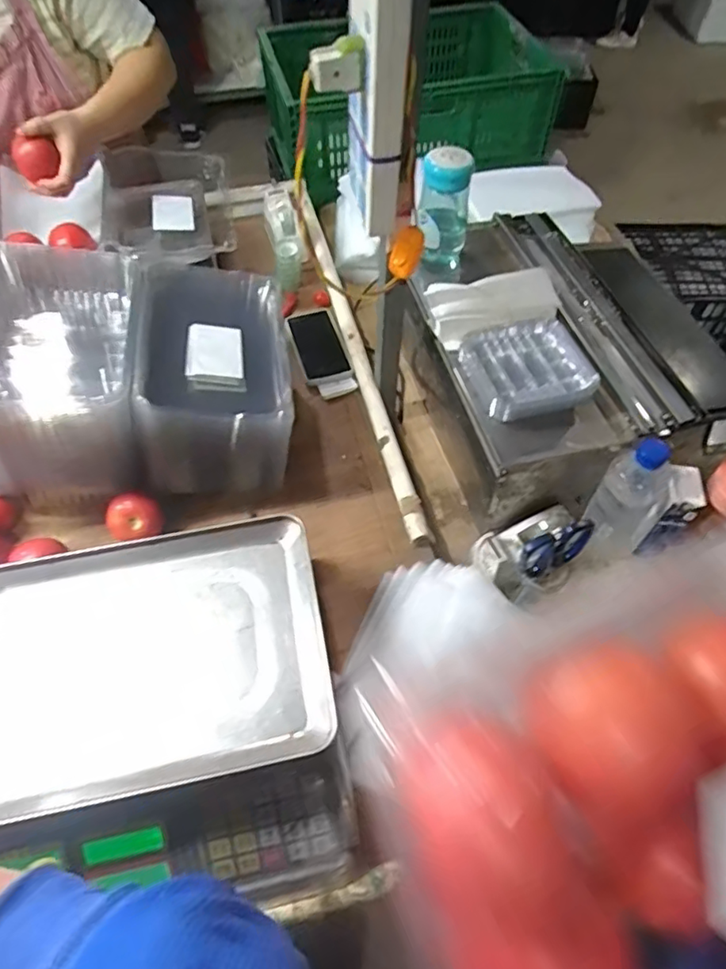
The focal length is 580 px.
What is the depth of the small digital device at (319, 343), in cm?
93.5
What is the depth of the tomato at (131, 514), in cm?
73.7
